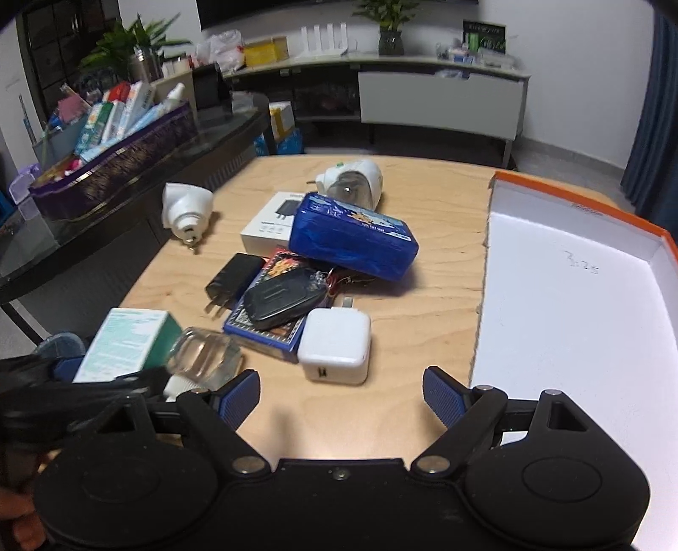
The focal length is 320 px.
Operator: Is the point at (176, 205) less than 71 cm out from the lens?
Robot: yes
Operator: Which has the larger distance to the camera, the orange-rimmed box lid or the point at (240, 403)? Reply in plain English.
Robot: The orange-rimmed box lid is the farther one.
